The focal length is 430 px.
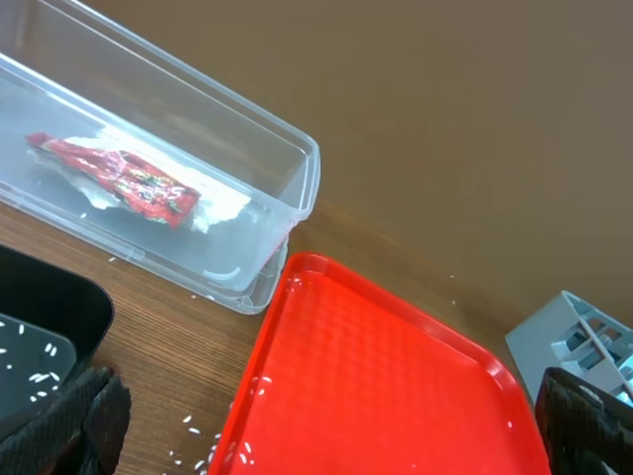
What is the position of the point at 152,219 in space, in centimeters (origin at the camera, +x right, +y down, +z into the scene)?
(-13.0, -1.4, 34.4)

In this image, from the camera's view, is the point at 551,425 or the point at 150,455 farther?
the point at 150,455

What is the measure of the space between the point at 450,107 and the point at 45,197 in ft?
1.530

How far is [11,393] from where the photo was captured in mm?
222

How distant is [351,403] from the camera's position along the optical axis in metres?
0.339

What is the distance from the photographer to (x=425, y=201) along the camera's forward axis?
2.048ft

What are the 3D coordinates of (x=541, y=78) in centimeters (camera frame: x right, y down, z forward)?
(28.7, -20.3, 53.2)

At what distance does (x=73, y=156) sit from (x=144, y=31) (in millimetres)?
305

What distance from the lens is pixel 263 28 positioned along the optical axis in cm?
52.6

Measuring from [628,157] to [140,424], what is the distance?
66.3 cm

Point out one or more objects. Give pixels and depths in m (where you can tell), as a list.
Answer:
- clear rectangular plastic tub (284, 143)
- small crumpled red snack wrapper (121, 181): 0.329 m

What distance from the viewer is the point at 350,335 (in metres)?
0.405

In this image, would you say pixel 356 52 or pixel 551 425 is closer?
pixel 551 425

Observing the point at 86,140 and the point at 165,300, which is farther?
the point at 165,300

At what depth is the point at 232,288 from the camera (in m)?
0.359

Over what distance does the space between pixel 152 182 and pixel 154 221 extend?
35mm

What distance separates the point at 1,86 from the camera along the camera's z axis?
27.6 cm

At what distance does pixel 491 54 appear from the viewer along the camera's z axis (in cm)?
52.3
